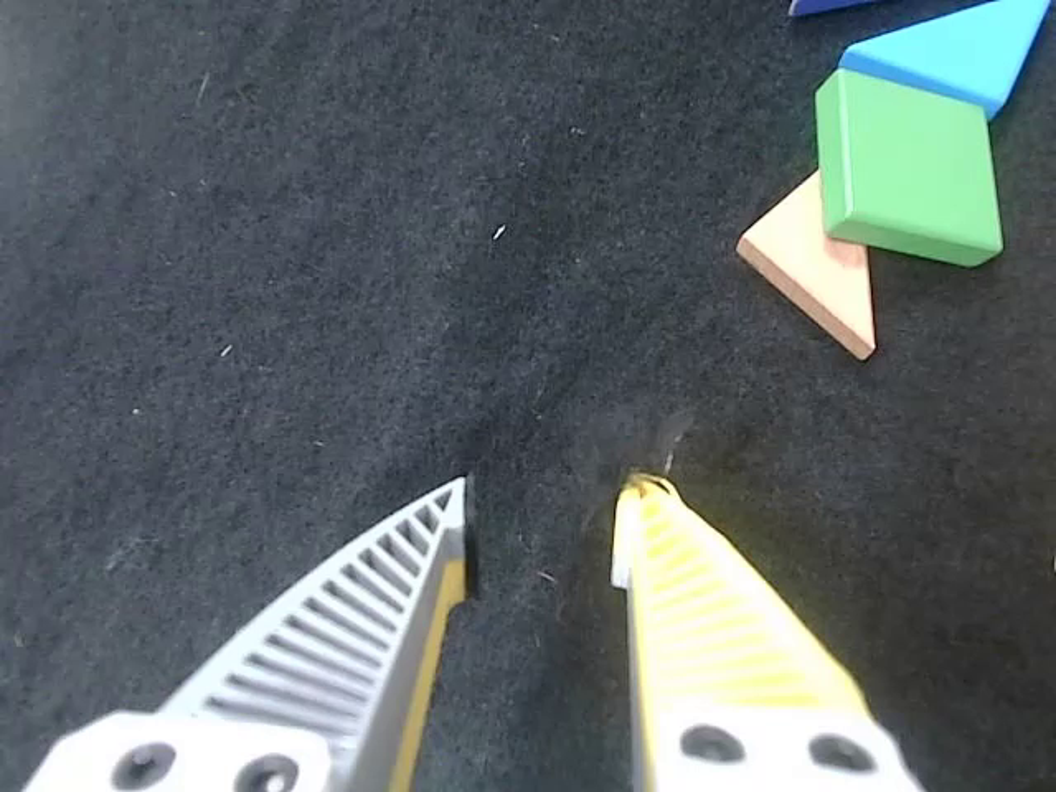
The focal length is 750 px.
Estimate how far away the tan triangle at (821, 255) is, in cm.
14.6
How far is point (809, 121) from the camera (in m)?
0.163
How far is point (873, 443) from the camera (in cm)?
14.5
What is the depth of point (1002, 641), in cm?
13.4
